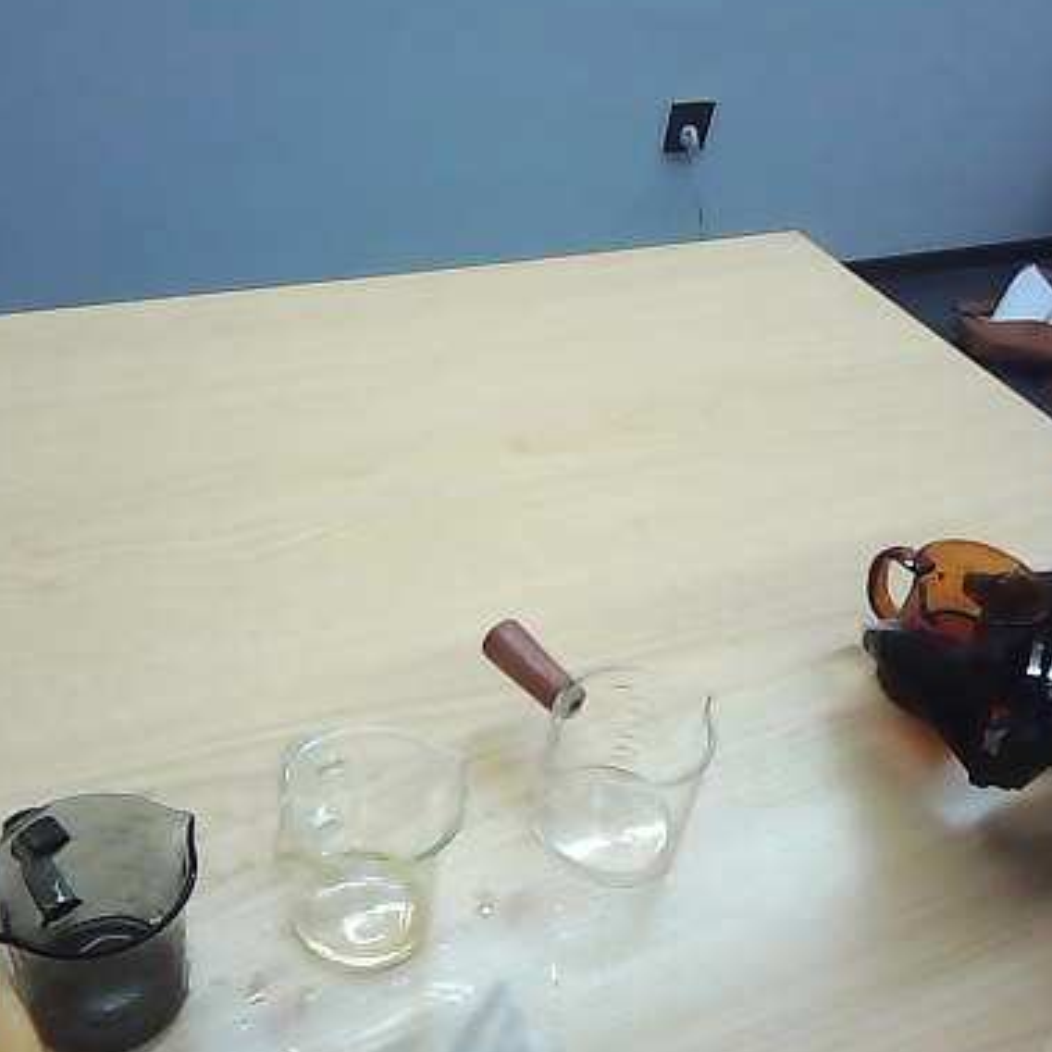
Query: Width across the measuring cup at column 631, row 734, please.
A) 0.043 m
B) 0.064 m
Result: B
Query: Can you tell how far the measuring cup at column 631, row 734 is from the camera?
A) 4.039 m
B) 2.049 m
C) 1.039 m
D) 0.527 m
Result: D
